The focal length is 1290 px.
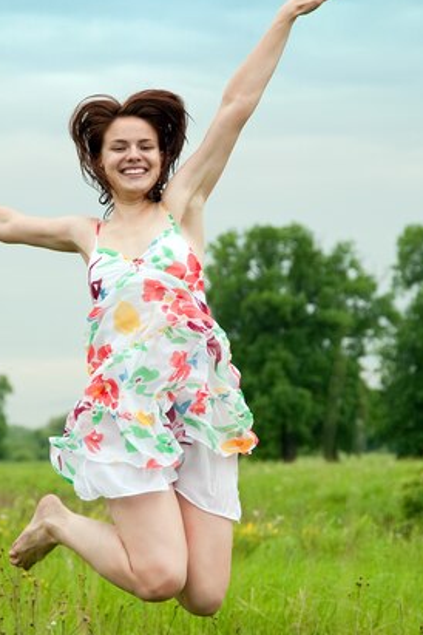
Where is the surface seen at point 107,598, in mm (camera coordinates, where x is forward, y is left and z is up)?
(7912, 644, -1737)

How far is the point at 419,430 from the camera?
1701 inches

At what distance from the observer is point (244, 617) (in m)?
7.49

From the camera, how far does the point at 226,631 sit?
7401 millimetres

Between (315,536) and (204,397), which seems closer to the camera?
(204,397)

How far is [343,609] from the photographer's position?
7284 mm

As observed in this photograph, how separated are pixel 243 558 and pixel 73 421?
4.75 metres

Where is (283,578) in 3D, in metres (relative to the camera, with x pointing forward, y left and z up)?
(8.62, -0.48, -1.75)

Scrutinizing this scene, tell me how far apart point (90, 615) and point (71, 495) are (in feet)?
34.4

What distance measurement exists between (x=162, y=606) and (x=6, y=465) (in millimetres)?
27216

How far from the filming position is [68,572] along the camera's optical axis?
8.99 metres

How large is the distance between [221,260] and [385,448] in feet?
30.4

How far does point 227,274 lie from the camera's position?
48287mm

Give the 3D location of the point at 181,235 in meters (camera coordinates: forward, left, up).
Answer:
(5.71, 0.13, 0.36)

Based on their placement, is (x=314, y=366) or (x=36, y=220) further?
(x=314, y=366)

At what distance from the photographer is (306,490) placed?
1728cm

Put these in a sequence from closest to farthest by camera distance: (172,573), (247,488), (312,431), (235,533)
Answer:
(172,573) → (235,533) → (247,488) → (312,431)

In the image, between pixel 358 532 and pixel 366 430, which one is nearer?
pixel 358 532

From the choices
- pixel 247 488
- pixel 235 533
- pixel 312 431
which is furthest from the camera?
pixel 312 431

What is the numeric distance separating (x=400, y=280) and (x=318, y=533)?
36789mm

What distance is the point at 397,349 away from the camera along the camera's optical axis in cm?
4453

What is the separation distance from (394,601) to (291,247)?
136 ft

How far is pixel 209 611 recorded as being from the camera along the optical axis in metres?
5.46
